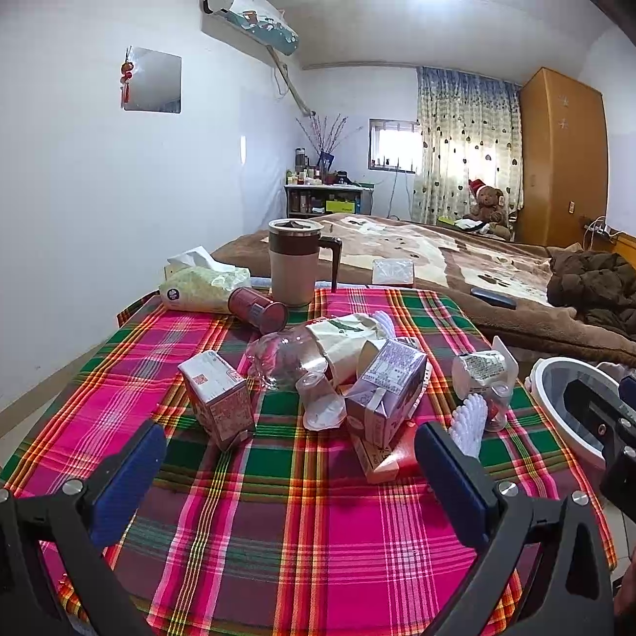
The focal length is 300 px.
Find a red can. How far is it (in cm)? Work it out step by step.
Pixel: (257, 308)
Edges: (250, 324), (265, 296)
Span in the image = √((265 − 250)² + (324 − 296)²) = 32 px
True span ≈ 4.3 cm
Distance from the camera = focal length × true span ÷ span in the image = 300 × 4.3 ÷ 32 = 40.3 cm
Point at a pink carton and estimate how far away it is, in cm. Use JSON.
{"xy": [219, 399], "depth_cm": 20.7}
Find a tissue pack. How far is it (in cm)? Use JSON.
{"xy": [199, 287], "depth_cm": 45.9}
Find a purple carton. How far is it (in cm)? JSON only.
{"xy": [391, 391], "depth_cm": 20.1}
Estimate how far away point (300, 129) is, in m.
2.401
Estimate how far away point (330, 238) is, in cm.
45.8
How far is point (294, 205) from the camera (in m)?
2.563
